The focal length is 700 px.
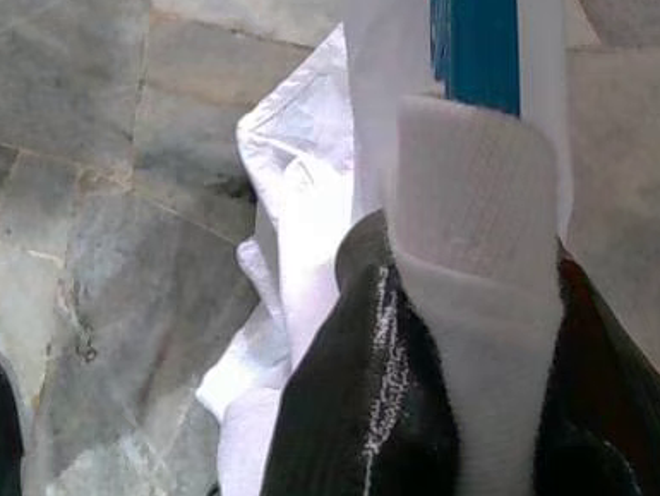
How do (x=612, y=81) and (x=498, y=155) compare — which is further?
(x=612, y=81)

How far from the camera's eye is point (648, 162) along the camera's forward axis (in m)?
0.666

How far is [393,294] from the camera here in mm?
62

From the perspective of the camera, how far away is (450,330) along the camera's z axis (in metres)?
0.060

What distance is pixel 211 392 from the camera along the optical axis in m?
0.629

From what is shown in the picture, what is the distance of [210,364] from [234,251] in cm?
10.4

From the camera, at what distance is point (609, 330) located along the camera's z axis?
0.205 ft

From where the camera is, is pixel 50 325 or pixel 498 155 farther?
pixel 50 325

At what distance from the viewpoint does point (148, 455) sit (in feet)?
2.104

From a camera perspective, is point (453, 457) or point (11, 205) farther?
point (11, 205)

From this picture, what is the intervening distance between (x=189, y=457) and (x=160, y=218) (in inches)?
8.45

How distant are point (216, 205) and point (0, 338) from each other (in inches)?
8.76

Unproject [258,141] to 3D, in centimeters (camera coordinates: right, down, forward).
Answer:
(-6.4, -9.6, 63.4)

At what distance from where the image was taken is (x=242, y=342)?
0.635 metres

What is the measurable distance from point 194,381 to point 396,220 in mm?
606

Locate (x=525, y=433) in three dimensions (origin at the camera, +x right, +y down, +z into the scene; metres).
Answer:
(0.017, 0.016, 0.059)

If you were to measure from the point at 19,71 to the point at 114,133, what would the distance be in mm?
106

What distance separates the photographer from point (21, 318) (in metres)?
0.652

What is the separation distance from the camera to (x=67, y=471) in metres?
0.643

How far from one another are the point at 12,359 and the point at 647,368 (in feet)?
2.200

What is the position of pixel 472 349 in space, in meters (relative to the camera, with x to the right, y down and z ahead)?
(0.012, 0.009, 0.059)
